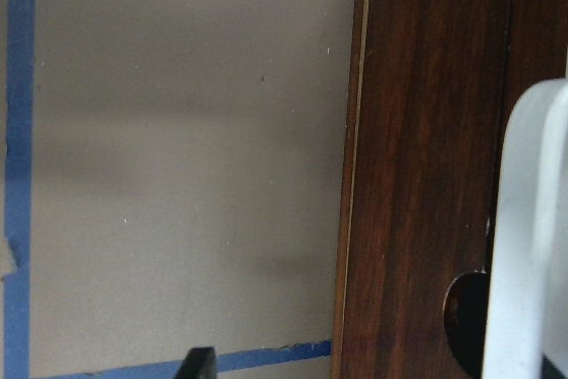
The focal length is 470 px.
Is 100 millimeters more than the distance from the fingertips to the handle near <533, 242>? Write 1 for yes and 0 for no.
=> 1
